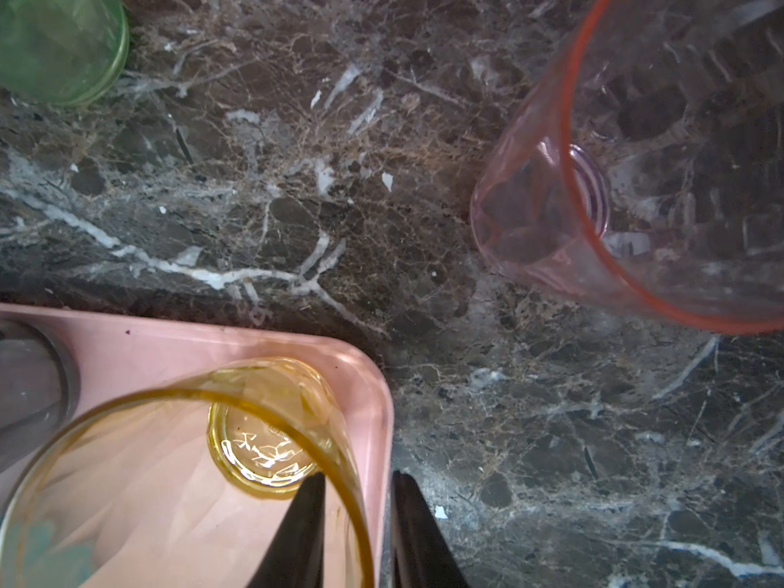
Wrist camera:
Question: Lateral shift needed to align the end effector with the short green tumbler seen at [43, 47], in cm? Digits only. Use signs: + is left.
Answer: 11.5

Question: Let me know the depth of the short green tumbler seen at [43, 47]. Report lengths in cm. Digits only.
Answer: 12.4

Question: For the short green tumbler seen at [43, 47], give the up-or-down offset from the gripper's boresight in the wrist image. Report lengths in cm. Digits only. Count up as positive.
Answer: 11.2

